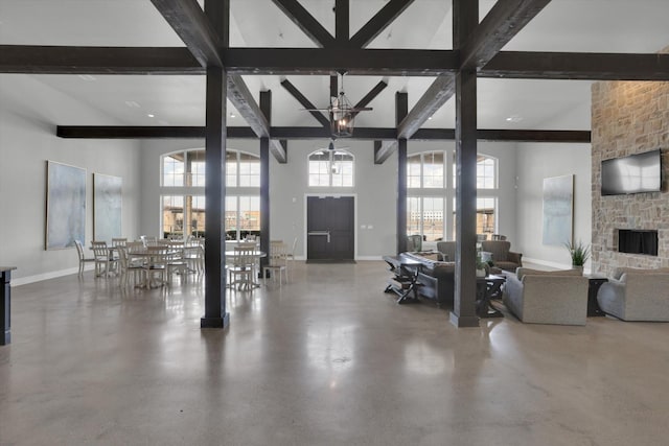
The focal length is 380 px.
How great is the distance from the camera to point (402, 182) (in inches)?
308

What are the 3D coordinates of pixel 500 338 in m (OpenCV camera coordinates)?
(1.77, 1.24, 4.02)

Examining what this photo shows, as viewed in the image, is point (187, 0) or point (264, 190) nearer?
point (187, 0)

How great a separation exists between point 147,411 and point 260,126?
5710mm

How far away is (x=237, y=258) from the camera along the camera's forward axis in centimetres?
690

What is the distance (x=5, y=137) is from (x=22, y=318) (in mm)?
4072

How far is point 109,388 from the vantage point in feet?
9.16

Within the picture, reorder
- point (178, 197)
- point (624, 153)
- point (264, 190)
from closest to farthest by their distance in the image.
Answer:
point (624, 153) < point (264, 190) < point (178, 197)

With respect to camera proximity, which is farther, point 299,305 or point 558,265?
point 558,265

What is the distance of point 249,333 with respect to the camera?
4.18m

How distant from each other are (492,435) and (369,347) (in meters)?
1.64

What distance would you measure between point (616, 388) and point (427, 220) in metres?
9.77

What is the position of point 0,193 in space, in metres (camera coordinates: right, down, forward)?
(-6.02, -0.53, 6.79)

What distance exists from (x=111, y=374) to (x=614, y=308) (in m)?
5.76

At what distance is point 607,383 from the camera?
9.53ft

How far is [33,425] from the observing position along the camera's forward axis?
2279 millimetres

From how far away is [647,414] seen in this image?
8.05 feet

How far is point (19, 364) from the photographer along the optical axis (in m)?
3.25

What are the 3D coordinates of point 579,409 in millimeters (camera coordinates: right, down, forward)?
(1624, 1240, 2498)

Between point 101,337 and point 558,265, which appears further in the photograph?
point 558,265

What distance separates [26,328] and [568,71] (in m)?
6.84

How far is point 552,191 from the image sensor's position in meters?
10.5

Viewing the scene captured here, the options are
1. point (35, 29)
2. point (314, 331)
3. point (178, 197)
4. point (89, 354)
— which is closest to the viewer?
point (89, 354)
